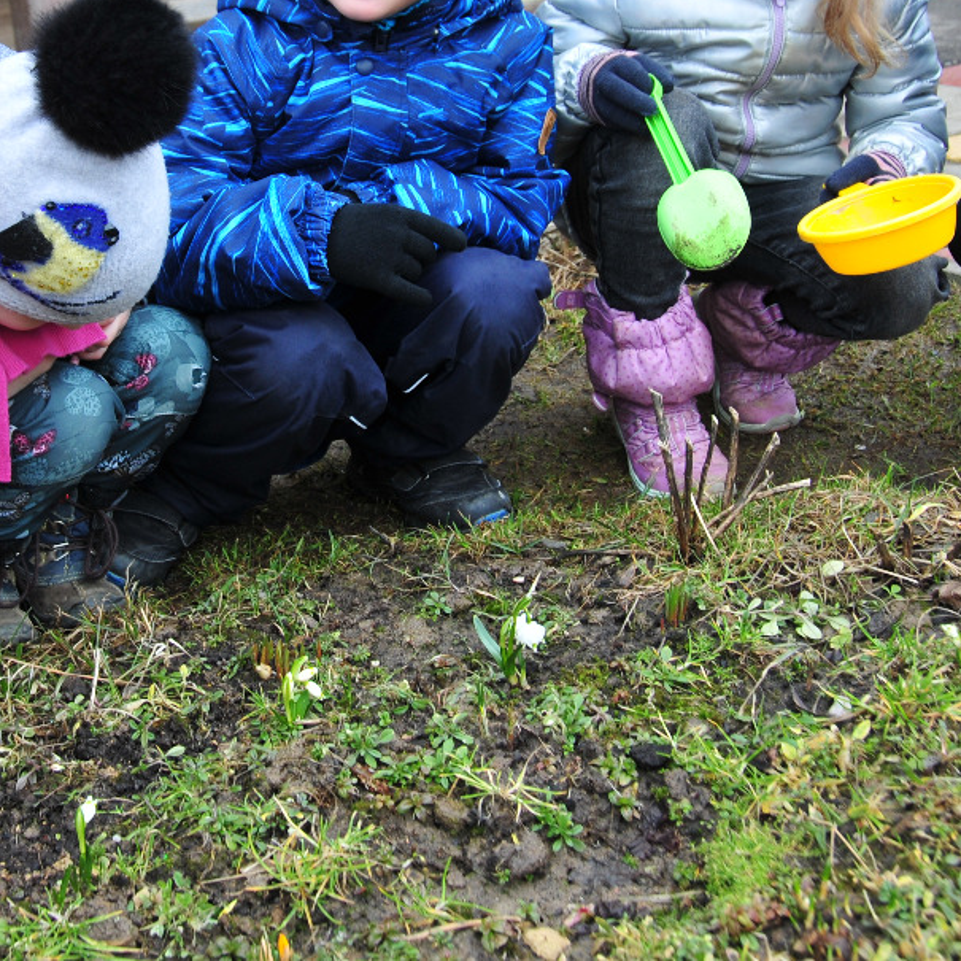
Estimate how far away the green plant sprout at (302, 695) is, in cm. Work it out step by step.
Edges: (301, 657), (301, 724)
True size ≈ 7.8 cm
Apparent size = 724 - 657 = 67 px
Focal length ≈ 1500 px
Depth = focal length * true size / apparent size = 1500 * 7.8 / 67 = 174.6 cm
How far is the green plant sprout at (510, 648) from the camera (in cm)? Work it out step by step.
Edges: (475, 613), (525, 684)
True size ≈ 10.3 cm
Apparent size = sqrt((525 - 475)^2 + (684 - 613)^2) = 87 px
Depth = focal length * true size / apparent size = 1500 * 10.3 / 87 = 177.6 cm
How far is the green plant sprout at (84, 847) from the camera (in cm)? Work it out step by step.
Edges: (94, 797), (76, 898)
True size ≈ 10.3 cm
Apparent size = sqrt((94 - 76)^2 + (898 - 797)^2) = 103 px
Depth = focal length * true size / apparent size = 1500 * 10.3 / 103 = 150.0 cm
